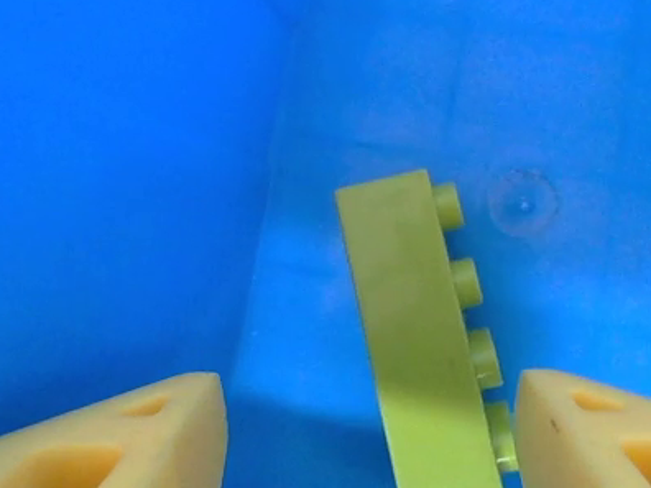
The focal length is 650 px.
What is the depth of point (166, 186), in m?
0.11
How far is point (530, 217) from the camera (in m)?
0.15
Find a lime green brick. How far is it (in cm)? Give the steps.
Location: (423, 349)
Edges: (370, 357), (489, 332)
Size in the image = √((489 - 370)² + (357 - 332)²) = 122 px
Real size ≈ 2.4 cm
Distance = focal length · real size / size in the image = 650 · 2.4 / 122 = 12.8 cm
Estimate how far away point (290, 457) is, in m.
0.15
